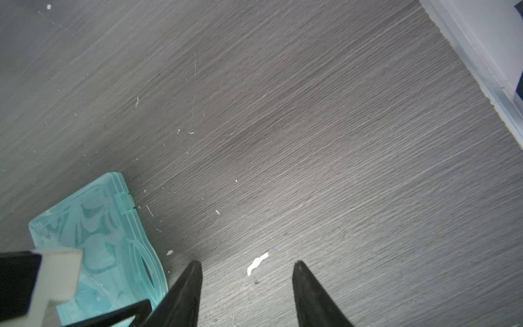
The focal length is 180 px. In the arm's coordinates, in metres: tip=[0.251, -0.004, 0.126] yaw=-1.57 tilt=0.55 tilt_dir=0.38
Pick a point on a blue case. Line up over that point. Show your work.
Blue case: pixel (93, 223)
Going straight down, the gripper lands at: (276, 216)
Gap right in the image: about -0.249 m
Gap up in the image: about -0.019 m
Image right, in the arm's axes = (cos(yaw), sin(yaw)) = (cos(-1.57), sin(-1.57)) = (0.001, -1.000)
Image up, in the arm's axes = (-sin(yaw), cos(yaw)) = (1.000, 0.001)
Move = gap right * image right + gap up * image up = -0.249 * (0.001, -1.000) + (-0.019) * (1.000, 0.001) = (-0.019, 0.249) m
New position = tip + move = (0.251, -0.004) + (-0.019, 0.249) = (0.232, 0.245) m
Length of the move = sqrt((-0.019)^2 + 0.249^2) = 0.250 m
Lined up before moving (within 0.02 m)? 0.250 >= 0.02, so no
